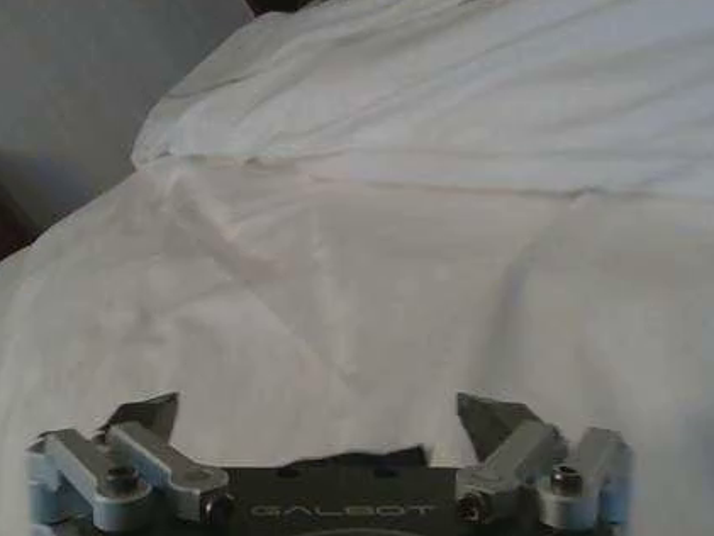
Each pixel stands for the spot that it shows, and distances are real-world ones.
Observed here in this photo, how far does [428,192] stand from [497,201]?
0.266 ft

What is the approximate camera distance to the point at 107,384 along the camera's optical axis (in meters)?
0.545

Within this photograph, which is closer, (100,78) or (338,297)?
(338,297)

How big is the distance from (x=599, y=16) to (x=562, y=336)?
19.9 centimetres

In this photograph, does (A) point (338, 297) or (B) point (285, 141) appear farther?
(B) point (285, 141)

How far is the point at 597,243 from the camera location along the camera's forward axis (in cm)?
36.1

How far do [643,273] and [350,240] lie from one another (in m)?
0.253

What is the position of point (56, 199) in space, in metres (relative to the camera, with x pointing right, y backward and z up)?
(-1.494, -3.177, 0.342)

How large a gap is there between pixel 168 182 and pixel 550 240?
0.778 meters

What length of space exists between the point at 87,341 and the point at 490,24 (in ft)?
1.519

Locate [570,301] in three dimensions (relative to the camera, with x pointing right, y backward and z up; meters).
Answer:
(0.102, -0.334, -0.016)

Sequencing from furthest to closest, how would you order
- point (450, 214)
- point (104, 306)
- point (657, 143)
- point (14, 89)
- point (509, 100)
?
point (14, 89), point (104, 306), point (450, 214), point (509, 100), point (657, 143)

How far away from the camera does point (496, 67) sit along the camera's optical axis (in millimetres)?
446

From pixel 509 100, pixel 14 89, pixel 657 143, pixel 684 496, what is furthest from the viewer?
pixel 14 89

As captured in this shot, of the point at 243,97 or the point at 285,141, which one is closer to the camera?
the point at 285,141

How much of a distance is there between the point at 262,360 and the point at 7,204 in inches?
104.75

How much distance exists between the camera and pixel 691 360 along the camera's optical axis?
27.2 cm

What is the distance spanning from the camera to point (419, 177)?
1.782ft

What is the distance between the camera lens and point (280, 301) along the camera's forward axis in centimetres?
51.3

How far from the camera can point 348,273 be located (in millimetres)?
492

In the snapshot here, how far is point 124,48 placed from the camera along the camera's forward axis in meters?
3.183

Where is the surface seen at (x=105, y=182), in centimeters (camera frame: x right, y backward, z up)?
(-126.7, -324.9, 43.3)

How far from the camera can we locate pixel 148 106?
3.276 m
